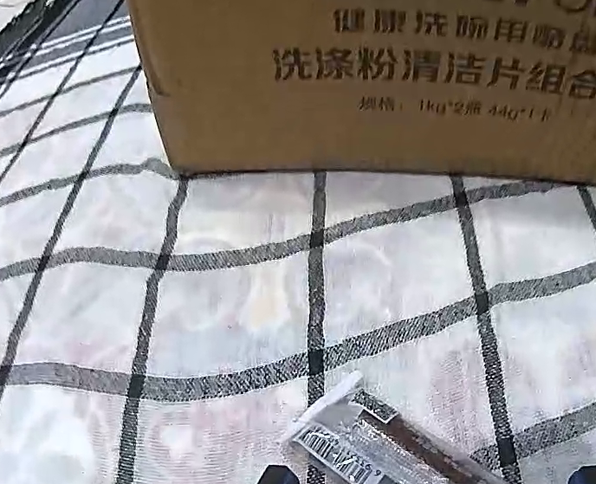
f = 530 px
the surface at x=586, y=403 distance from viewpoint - 14.1 cm
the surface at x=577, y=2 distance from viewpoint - 14.6 cm
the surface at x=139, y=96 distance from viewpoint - 29.4 cm
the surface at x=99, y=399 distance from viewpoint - 16.5 cm
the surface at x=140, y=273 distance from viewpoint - 19.9 cm
